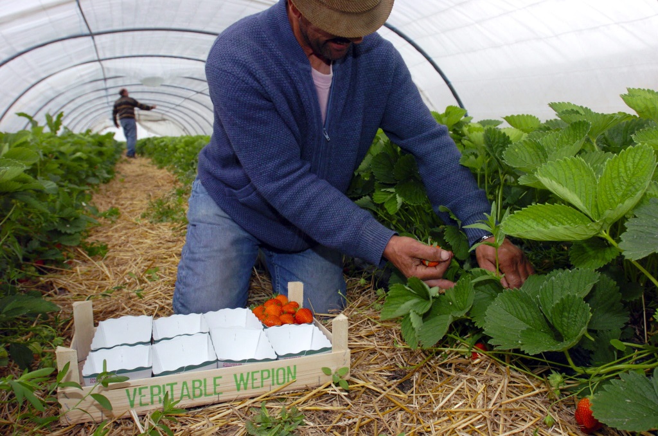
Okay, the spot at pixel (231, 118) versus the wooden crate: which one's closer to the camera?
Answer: Going with the wooden crate.
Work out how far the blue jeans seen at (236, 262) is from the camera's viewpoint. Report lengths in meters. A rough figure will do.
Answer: Roughly 1.7 m.
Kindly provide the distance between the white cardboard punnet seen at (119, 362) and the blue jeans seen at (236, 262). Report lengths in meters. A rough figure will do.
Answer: The distance is about 0.5 m.
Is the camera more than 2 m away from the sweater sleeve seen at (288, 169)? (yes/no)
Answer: no
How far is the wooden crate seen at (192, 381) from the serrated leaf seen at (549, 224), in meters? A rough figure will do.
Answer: Roughly 0.6 m.
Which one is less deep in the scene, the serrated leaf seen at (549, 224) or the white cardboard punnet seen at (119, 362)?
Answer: The nearer one is the serrated leaf.
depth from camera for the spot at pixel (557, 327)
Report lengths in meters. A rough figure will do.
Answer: That's 1.1 m.
